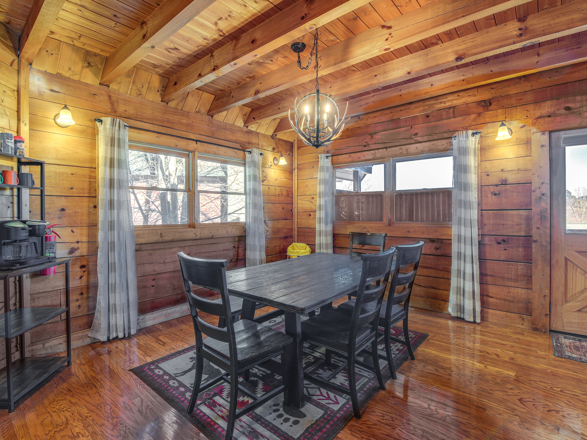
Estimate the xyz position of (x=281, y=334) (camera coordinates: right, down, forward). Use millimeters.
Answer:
(-78, 697, 1771)

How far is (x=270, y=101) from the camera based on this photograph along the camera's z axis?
389 centimetres

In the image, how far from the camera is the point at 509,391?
1980mm

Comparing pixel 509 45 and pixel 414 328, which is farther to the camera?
pixel 414 328

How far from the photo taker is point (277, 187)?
4604 millimetres

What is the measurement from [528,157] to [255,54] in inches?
114

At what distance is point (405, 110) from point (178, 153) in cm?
288

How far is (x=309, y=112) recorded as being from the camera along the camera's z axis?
8.43 feet

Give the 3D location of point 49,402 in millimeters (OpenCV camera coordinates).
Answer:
(-1557, 1163, 1818)

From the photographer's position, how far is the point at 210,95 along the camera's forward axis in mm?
3607

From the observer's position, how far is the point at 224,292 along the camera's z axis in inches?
55.3

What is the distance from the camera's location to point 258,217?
4031 millimetres

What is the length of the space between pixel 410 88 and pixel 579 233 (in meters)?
2.19

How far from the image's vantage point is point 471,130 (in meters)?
3.36

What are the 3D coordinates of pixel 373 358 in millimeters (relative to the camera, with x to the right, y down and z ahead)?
(534, 929, 1971)

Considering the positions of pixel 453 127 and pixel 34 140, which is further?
pixel 453 127

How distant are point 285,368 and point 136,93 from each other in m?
2.97

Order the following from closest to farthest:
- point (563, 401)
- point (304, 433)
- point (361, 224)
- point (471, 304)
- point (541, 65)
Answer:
point (304, 433), point (563, 401), point (541, 65), point (471, 304), point (361, 224)

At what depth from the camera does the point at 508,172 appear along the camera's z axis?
317 cm

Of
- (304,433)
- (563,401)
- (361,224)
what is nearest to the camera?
(304,433)

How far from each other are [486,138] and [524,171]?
51 centimetres

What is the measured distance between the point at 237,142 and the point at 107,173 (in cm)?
180

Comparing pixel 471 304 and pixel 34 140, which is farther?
pixel 471 304
